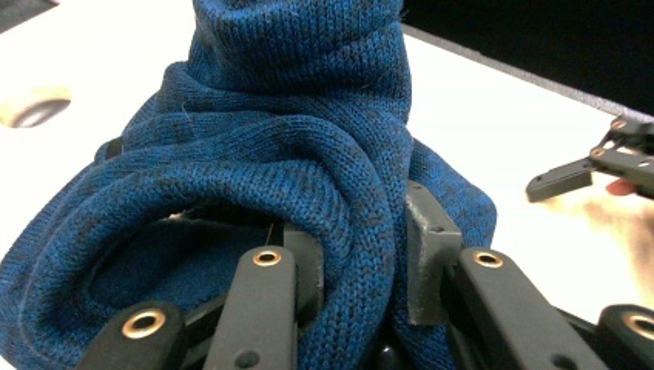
camera to the point at 42,22 distance pls
Measure in centimetres. Format: JSON
Answer:
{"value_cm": 28.9}
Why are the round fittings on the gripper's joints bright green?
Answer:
They're brass-coloured, not green.
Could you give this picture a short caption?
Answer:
Robot gripper handling a knitted item
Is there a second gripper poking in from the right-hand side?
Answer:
Yes, part of another dark gripper is visible at the right edge.
Find the distance between the point at 357,224 and the blue knit at 293,154. Measure in centimetres. Format: JSON
Answer:
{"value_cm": 2.7}
